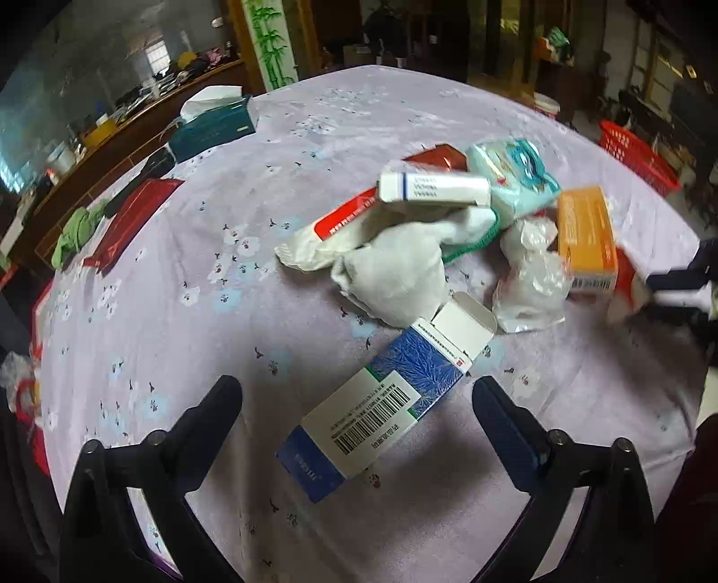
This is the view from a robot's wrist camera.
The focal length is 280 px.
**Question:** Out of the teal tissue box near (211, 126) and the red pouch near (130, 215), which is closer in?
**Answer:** The red pouch

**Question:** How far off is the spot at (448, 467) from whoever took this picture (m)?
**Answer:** ~0.120 m

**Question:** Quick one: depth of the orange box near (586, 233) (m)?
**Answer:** ~0.145 m

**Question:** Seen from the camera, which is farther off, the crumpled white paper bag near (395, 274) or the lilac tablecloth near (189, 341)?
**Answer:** The lilac tablecloth

